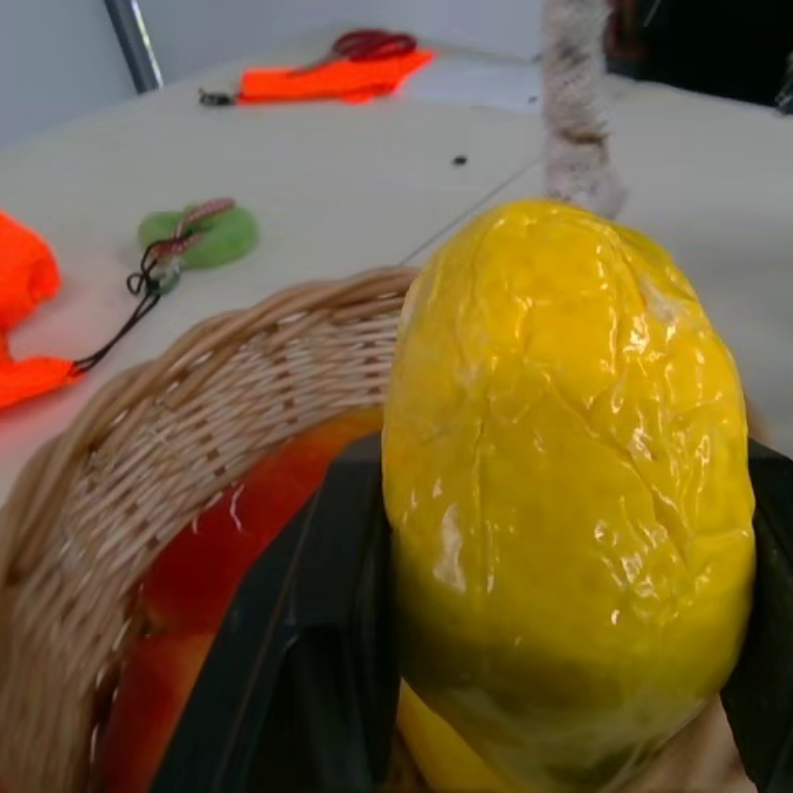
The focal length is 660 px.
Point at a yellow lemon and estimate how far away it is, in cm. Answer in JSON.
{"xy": [569, 494], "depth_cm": 6.2}
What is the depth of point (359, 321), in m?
0.230
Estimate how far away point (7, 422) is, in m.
0.305
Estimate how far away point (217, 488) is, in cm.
22.6
